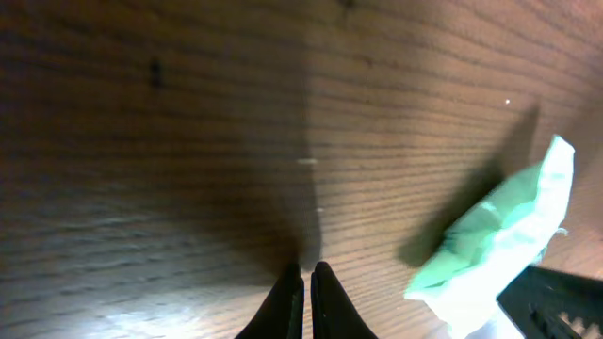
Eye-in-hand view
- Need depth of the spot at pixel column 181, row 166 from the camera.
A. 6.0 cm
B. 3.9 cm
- A.
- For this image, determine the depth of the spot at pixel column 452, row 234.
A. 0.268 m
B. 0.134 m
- B.
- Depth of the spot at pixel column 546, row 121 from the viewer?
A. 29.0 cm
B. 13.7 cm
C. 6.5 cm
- B.
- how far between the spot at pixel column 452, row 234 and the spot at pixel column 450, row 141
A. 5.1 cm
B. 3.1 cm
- A.
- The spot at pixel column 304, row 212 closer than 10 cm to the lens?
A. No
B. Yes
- B.
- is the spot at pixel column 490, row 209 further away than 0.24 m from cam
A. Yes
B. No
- B.
